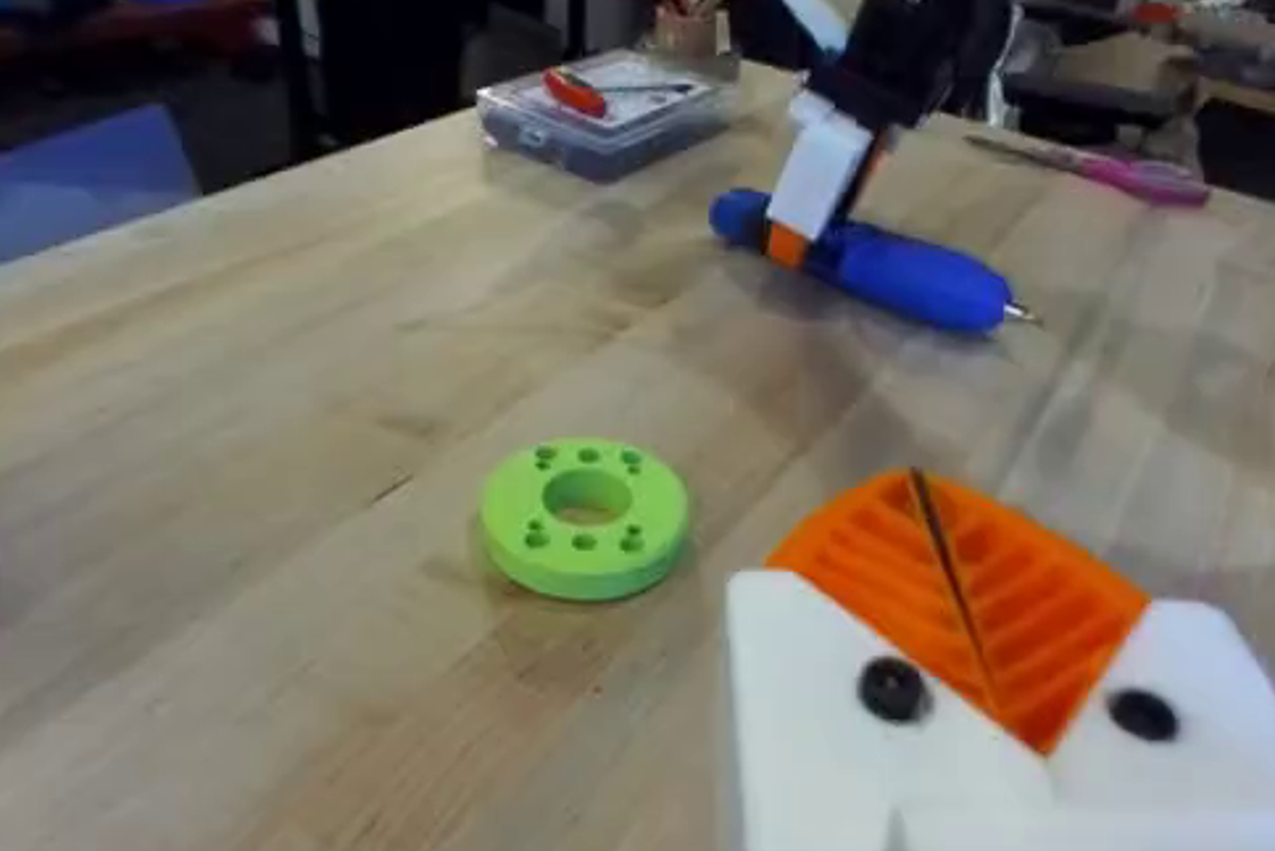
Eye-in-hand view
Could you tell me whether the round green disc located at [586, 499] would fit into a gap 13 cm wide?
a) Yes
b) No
a
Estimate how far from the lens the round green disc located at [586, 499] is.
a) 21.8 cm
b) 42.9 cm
b
